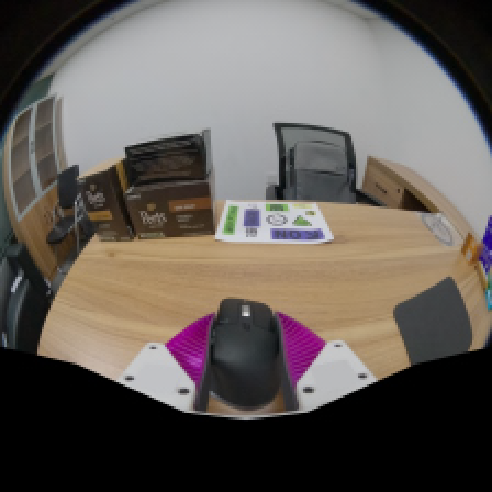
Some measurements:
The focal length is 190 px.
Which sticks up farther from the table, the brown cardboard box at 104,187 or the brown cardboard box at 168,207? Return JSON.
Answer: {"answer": "brown cardboard box at 104,187"}
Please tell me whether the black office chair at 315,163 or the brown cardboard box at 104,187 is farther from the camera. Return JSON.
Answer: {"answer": "black office chair"}
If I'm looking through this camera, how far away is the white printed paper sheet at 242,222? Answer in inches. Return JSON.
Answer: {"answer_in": 13.9}
